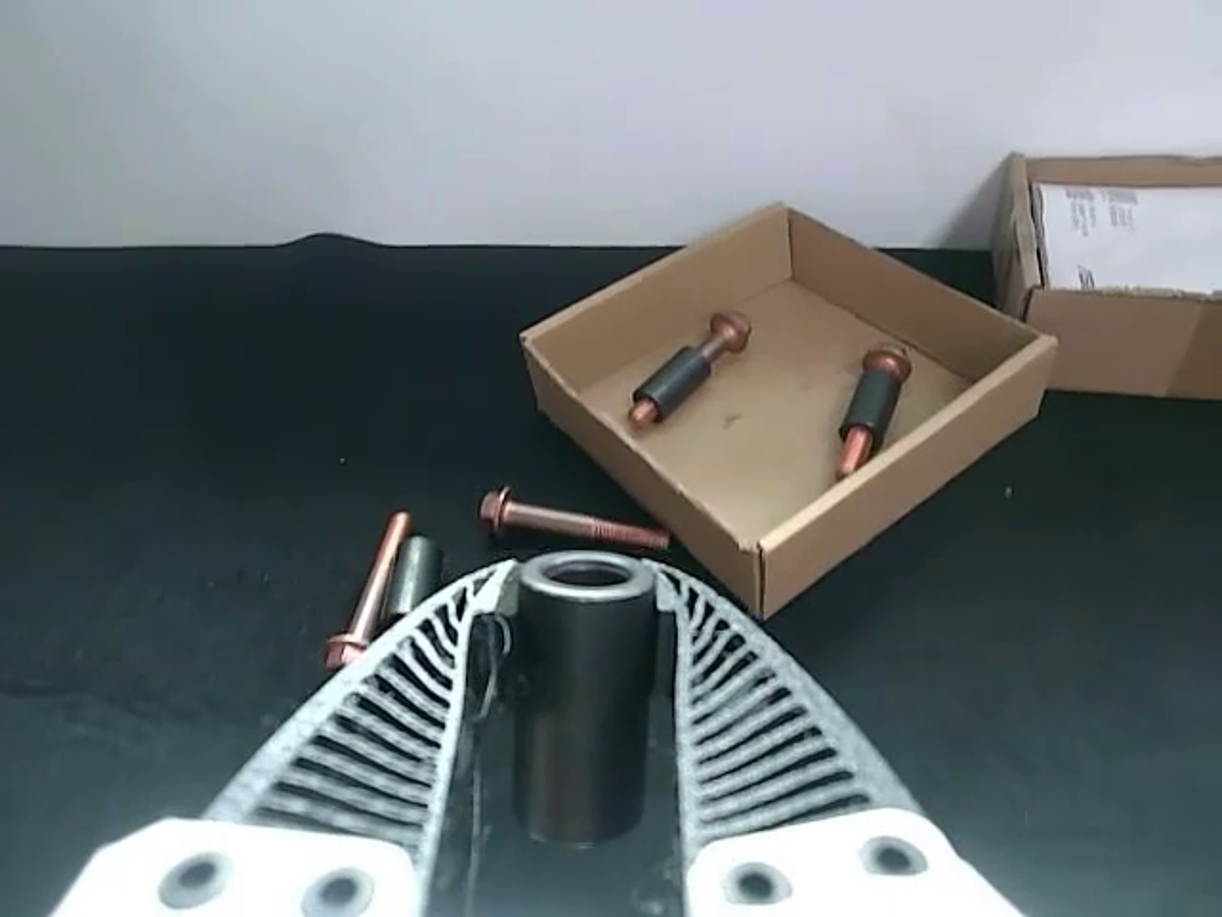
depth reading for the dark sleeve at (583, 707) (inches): 5
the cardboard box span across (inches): 6
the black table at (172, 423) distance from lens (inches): 17
